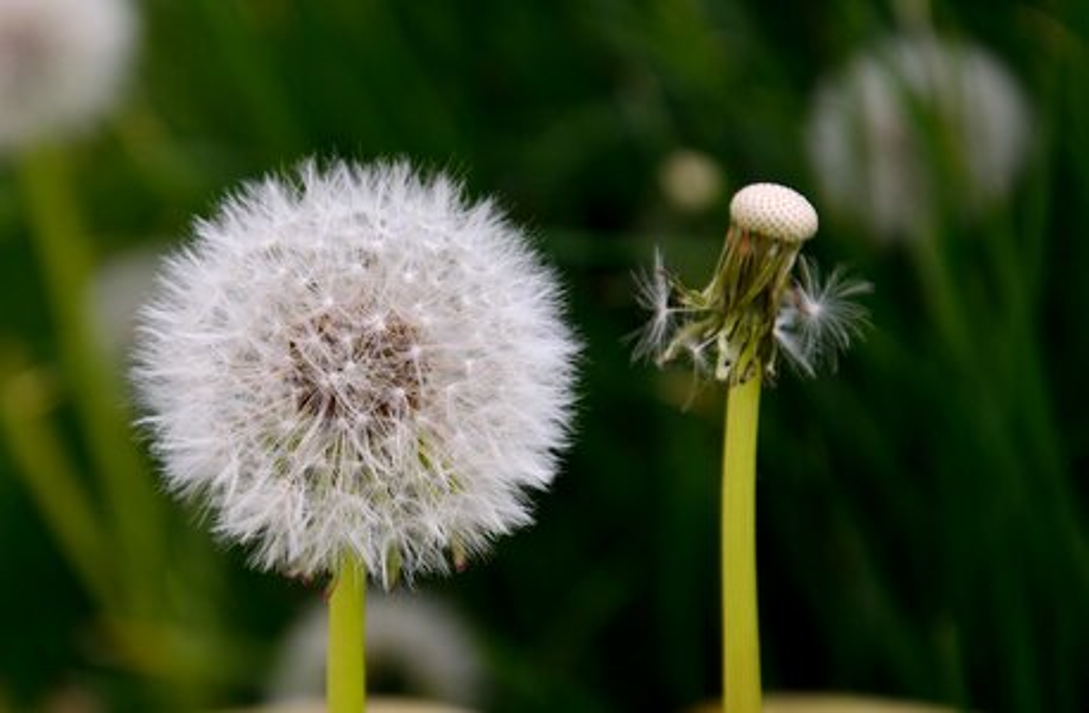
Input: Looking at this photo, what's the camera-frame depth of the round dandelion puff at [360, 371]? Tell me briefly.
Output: 27.0cm or so.
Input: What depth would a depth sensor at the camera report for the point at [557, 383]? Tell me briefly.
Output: Around 27.5cm.
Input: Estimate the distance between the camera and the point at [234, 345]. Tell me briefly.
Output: The depth is 27.7cm.
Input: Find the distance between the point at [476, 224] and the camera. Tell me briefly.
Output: It's roughly 28.9cm from the lens.
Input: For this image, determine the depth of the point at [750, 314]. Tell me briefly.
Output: About 26.6cm from the camera.
